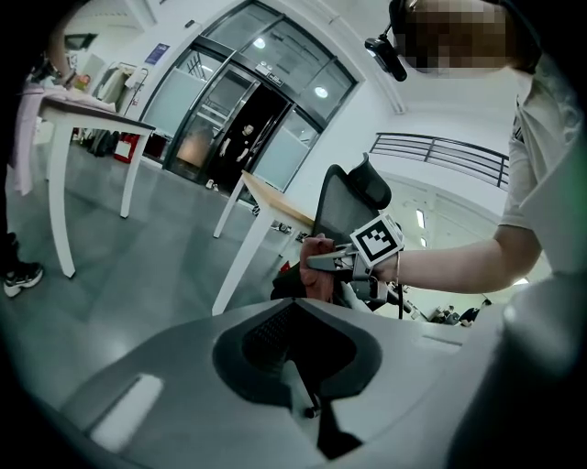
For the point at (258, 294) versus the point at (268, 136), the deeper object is the point at (268, 136).
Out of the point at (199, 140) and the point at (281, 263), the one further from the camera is the point at (199, 140).
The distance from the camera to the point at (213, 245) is 1.2 m.
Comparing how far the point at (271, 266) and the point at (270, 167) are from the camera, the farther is the point at (270, 167).
